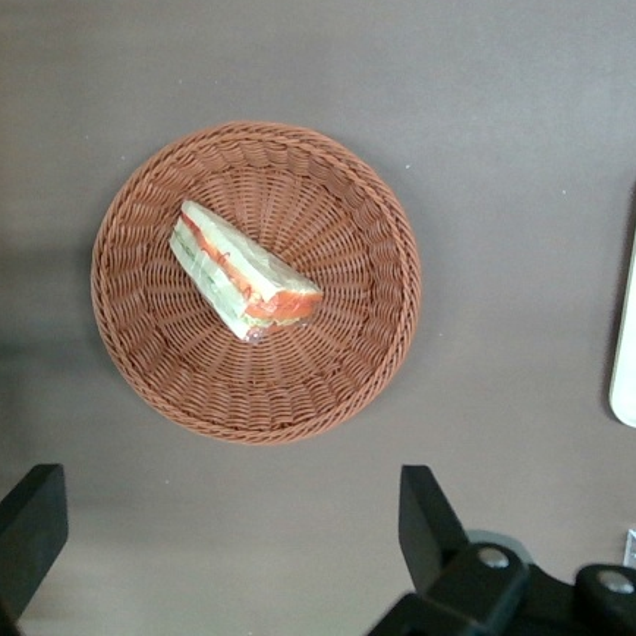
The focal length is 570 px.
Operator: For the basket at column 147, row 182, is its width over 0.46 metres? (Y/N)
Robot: N.
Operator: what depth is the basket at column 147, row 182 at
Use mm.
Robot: It's 489 millimetres away.
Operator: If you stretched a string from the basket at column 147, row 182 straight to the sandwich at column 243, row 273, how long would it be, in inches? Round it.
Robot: I'd say 5 inches.
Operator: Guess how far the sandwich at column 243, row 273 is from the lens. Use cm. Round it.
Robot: 45 centimetres.
